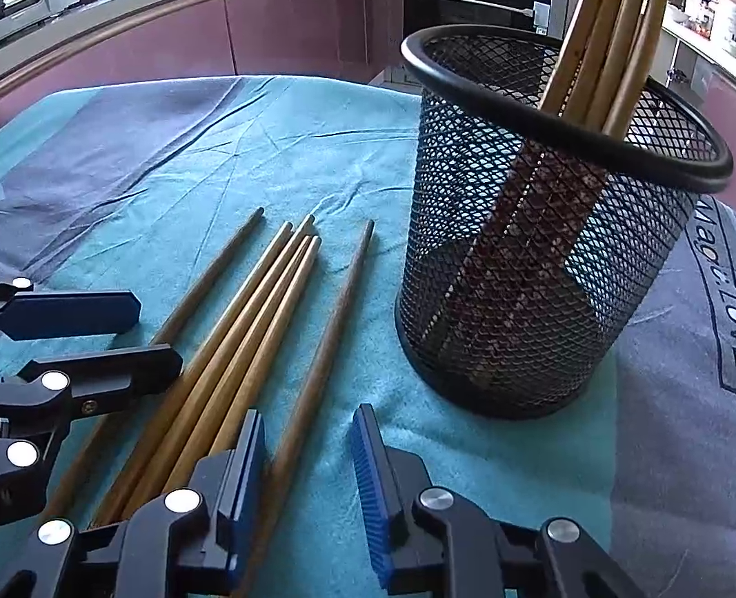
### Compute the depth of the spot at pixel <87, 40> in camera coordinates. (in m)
about 0.507 meters

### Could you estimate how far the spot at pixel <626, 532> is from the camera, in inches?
about 4.0 inches

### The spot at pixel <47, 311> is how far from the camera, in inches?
about 4.6 inches

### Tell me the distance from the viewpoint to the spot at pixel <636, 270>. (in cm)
about 8.7 centimeters

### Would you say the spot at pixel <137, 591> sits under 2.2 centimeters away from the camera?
no

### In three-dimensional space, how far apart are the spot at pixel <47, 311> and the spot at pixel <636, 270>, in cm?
about 17.8 centimeters

